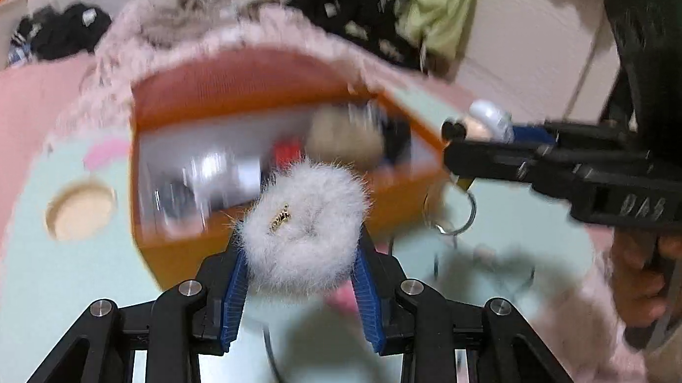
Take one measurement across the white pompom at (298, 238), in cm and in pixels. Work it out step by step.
True size ≈ 4.8 cm
Edge pixels: (285, 293), (318, 163)
Apparent size = sqrt((318 - 285)^2 + (293 - 163)^2) = 134 px
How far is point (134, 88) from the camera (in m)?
0.494
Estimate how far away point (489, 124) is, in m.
0.120
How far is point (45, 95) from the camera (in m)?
0.655
